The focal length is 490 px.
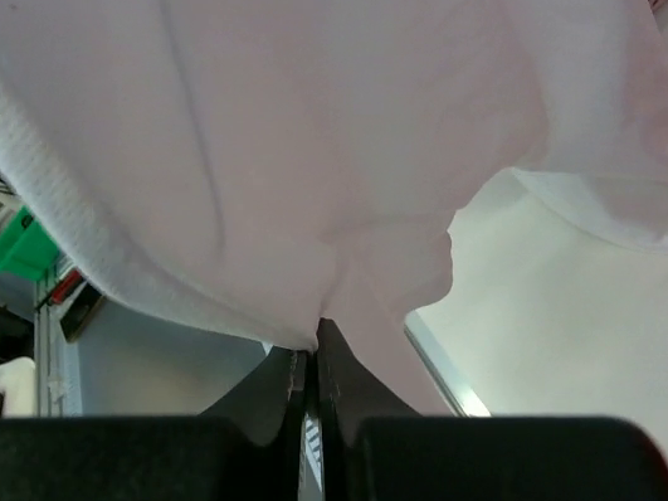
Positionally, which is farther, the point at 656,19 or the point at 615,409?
the point at 656,19

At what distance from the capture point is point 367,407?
0.265ft

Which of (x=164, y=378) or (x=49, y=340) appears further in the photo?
(x=49, y=340)

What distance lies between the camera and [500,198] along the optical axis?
48.0 cm

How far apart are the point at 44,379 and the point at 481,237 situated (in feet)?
2.508

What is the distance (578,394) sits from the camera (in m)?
0.375

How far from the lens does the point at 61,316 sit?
882 mm

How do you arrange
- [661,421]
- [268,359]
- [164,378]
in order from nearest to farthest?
[268,359], [661,421], [164,378]

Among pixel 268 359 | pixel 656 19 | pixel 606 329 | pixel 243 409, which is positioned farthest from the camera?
pixel 656 19

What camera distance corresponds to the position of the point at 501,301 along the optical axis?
438mm

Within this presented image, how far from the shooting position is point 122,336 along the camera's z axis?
0.744 meters

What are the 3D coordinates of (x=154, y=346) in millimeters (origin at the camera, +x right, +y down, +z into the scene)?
(-256, 137, 689)

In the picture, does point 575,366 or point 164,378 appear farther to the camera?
point 164,378

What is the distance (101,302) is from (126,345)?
13.5cm

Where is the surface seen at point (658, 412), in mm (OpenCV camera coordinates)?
(225, 112, 343)

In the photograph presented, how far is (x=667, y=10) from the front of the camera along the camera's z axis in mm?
461

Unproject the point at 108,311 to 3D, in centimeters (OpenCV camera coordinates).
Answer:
(-37.1, 10.0, 79.4)

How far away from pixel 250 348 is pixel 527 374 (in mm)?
315

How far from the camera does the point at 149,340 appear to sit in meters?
0.702

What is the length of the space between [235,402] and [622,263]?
1.303 ft

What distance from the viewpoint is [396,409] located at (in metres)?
0.079

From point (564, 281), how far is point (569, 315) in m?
0.030

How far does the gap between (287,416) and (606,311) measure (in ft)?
1.249
